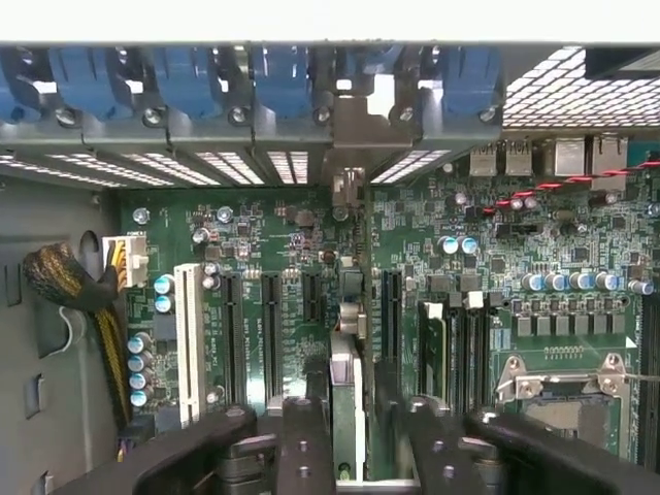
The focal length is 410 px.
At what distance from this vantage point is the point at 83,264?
0.182m

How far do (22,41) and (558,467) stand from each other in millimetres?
117

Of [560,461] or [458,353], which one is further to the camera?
[458,353]

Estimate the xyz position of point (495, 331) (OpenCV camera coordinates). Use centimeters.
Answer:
(8.8, 4.2, 21.4)

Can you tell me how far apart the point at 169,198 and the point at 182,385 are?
0.300 ft

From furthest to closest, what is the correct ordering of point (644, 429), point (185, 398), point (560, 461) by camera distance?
1. point (644, 429)
2. point (185, 398)
3. point (560, 461)

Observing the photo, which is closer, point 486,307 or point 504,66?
point 504,66

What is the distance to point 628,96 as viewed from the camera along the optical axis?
5.16 inches

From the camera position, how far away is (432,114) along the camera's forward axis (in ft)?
0.324

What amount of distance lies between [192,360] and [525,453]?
0.153 meters

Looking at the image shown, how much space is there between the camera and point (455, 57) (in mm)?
83

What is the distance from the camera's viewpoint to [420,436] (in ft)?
0.289

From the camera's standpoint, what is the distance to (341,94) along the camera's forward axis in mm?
99

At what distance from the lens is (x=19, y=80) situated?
3.32 inches

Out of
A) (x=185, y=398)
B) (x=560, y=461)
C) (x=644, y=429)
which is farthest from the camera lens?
(x=644, y=429)

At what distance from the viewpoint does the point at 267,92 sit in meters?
0.086

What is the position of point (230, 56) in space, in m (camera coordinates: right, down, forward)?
(-0.021, -0.042, 0.087)

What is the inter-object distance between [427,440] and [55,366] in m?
0.149

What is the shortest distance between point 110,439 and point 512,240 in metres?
0.227

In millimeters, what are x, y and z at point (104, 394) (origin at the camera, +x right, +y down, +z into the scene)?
(-108, 69, 194)

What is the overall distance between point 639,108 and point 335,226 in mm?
132

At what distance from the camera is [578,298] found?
215 mm
